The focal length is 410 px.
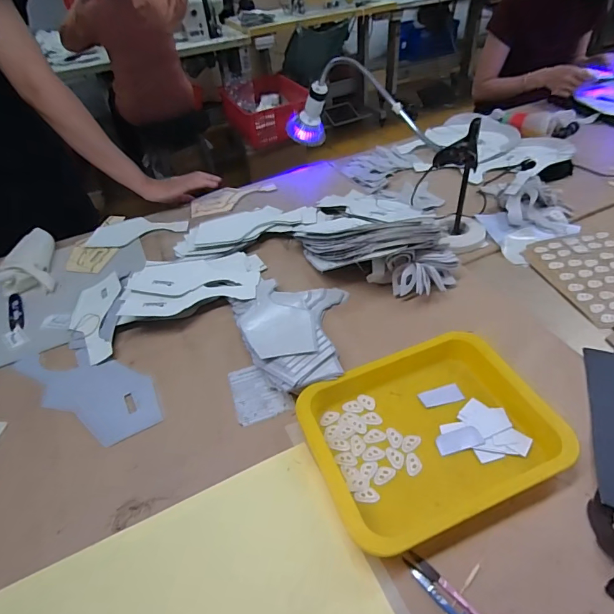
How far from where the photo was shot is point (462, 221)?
0.784m

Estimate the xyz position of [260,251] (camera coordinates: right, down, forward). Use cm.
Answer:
(-8.5, -10.1, 75.3)

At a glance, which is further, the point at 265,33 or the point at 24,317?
the point at 265,33

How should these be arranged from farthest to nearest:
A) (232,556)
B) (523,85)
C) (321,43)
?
1. (321,43)
2. (523,85)
3. (232,556)

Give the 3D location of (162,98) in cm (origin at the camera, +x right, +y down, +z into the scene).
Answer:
(-65.1, -94.0, 184.7)

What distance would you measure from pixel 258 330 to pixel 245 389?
8.0 cm

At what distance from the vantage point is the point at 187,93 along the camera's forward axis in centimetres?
191.3

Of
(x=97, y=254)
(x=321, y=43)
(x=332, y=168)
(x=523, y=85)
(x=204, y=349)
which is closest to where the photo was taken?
(x=204, y=349)

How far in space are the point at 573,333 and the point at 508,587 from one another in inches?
14.61

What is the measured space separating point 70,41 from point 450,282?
1883 millimetres

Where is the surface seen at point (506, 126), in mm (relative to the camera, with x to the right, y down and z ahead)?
(509, -462, 1048)

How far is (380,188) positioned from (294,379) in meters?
0.609

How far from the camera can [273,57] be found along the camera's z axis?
2324mm

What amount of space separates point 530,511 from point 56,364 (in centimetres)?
62.2

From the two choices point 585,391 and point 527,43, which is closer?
point 585,391

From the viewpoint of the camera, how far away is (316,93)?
2.699 feet

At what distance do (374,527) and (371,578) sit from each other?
0.142ft

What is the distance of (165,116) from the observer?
189.3cm

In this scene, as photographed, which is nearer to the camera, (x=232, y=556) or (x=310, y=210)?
(x=232, y=556)

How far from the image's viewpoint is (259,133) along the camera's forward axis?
196.5cm

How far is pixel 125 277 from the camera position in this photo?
2.318 feet

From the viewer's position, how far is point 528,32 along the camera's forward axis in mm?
1213

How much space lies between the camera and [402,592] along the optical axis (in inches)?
14.51
